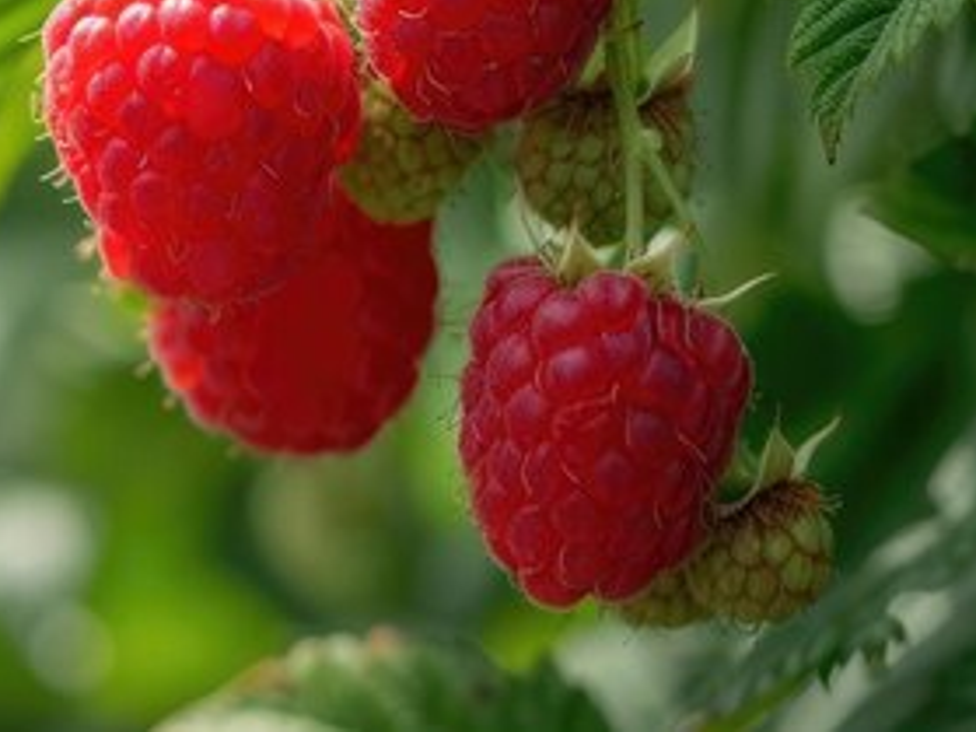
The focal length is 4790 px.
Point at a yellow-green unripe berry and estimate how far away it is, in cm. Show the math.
Location: (764, 555)
Opposite edges: (708, 607), (823, 499)
Size in the image = sqrt((823 - 708)^2 + (607 - 499)^2) = 158 px
Actual size: about 1.0 cm
Depth = focal length * actual size / size in the image = 4790 * 1.0 / 158 = 30.3 cm
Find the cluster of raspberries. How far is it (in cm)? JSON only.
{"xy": [393, 124], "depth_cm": 33.3}
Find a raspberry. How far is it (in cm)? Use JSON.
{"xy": [201, 124], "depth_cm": 32.5}
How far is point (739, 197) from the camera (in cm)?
46.5
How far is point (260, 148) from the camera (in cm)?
32.4
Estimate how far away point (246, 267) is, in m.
0.33
